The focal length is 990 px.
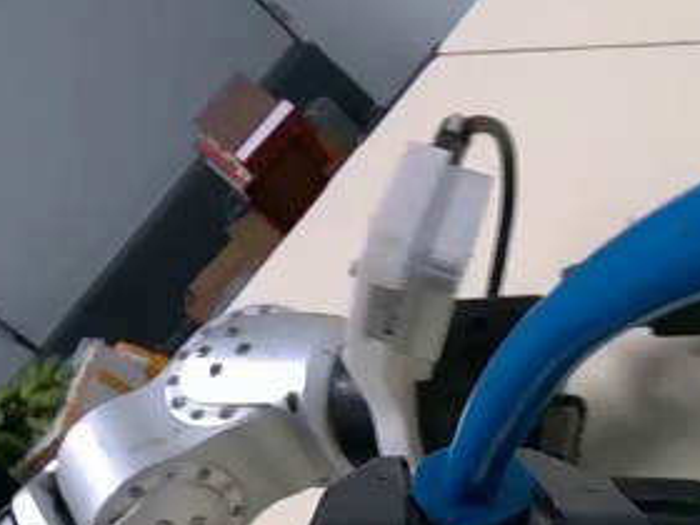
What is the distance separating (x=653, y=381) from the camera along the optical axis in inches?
12.81

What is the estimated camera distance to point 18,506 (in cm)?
30.6

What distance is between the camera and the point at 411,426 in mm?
272

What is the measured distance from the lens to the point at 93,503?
286 mm

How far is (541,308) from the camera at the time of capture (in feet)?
0.215

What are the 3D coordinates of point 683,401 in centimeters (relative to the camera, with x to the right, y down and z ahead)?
(10.5, 4.4, 30.6)

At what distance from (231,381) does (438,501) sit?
22.6 centimetres

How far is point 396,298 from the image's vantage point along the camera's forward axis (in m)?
0.247

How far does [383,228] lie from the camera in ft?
0.806

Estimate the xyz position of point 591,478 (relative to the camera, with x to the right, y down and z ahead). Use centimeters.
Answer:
(2.1, 1.9, 8.4)

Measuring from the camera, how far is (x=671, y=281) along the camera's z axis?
58 mm

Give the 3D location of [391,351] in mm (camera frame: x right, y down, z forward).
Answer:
(11, 24, 258)

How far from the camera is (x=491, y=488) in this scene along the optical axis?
79 millimetres

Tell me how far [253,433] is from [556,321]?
0.796 feet
